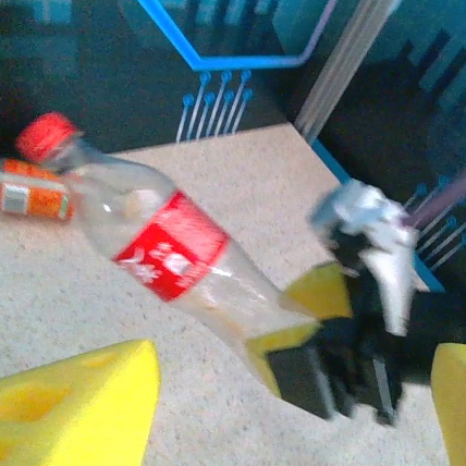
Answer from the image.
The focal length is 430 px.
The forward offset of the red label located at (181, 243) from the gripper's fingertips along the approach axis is 14.5 cm.
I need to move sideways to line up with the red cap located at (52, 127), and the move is 13.7 cm left.
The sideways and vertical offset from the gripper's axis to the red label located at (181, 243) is 6.7 cm left and 5.9 cm down.
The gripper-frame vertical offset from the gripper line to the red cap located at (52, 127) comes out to 0.6 cm up.
